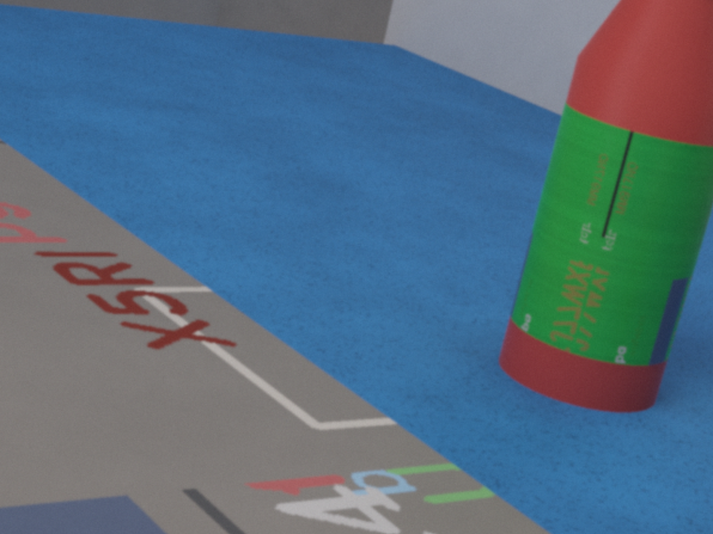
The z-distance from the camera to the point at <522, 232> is 65.2 centimetres.
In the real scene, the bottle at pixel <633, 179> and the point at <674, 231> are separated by 2.0 centimetres, point to point.
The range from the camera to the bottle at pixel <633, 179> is 44.9 centimetres.
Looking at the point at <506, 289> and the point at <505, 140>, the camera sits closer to the point at <506, 289>.
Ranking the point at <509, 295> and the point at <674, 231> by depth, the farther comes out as the point at <509, 295>.
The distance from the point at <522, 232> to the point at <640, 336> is 19.2 centimetres.
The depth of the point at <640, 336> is 46.4 centimetres.
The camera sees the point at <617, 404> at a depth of 47.0 centimetres.
